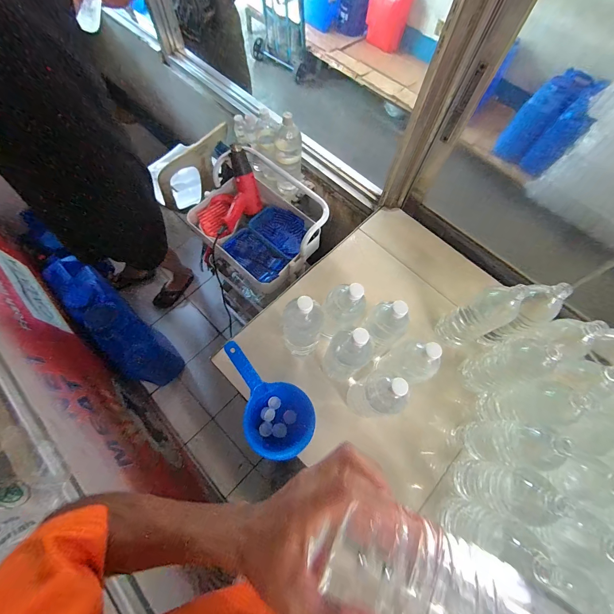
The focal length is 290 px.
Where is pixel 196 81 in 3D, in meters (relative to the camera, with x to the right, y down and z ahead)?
(-0.543, -1.107, 1.449)

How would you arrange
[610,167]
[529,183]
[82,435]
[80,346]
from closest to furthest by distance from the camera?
[82,435] → [80,346] → [610,167] → [529,183]

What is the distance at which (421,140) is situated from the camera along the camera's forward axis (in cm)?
77.2

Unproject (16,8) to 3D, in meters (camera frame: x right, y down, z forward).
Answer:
(-0.775, -0.795, 0.786)

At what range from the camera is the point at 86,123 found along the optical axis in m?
1.138

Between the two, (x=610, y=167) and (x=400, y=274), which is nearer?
(x=400, y=274)

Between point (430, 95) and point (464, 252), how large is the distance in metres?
0.478

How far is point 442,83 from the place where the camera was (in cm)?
64.9

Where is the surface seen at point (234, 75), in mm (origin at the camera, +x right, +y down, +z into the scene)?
(-412, -1313, 1669)

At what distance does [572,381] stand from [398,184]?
2.162 ft

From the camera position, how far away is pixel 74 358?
1.000 meters

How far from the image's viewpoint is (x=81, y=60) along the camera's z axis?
3.366 ft

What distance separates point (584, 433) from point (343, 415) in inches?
18.58

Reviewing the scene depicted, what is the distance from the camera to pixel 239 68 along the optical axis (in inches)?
65.54

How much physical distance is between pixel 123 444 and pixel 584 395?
1.112 m

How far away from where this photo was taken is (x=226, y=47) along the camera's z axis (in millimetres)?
1562

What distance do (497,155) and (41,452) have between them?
2857 millimetres

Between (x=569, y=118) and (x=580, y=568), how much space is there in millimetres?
2282

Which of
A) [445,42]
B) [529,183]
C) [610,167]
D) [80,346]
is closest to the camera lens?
[445,42]

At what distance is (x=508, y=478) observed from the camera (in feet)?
1.830

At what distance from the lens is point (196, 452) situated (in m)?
1.388

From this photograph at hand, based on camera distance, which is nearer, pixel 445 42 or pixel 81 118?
pixel 445 42

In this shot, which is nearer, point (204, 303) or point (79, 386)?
point (79, 386)
